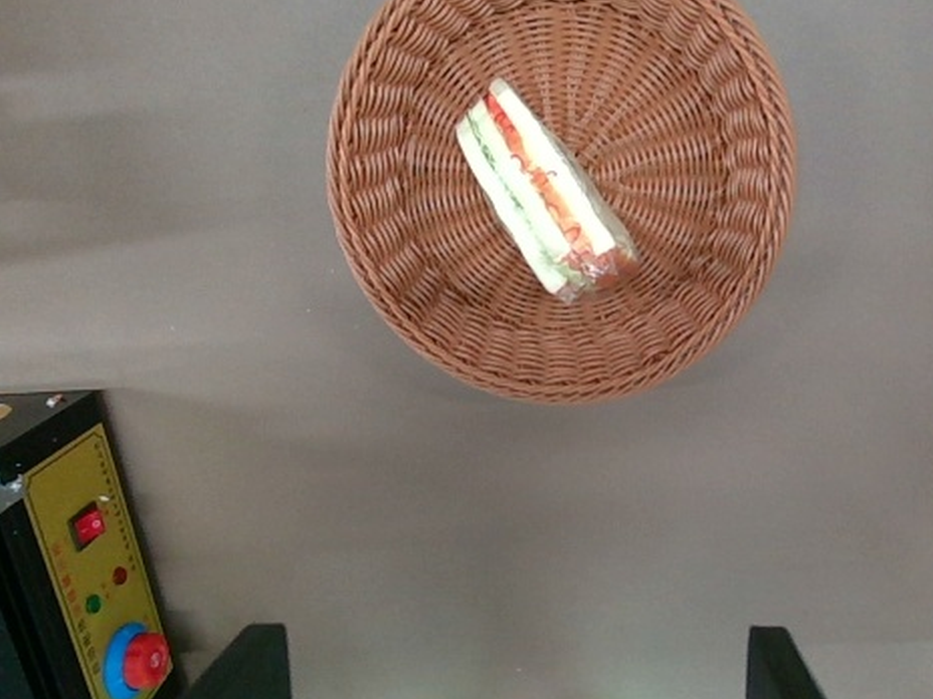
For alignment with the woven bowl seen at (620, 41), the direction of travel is right.
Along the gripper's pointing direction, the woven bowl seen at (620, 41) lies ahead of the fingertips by 37 cm.
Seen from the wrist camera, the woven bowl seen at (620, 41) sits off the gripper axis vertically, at 21 cm up.
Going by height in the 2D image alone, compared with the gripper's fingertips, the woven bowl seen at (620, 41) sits higher.
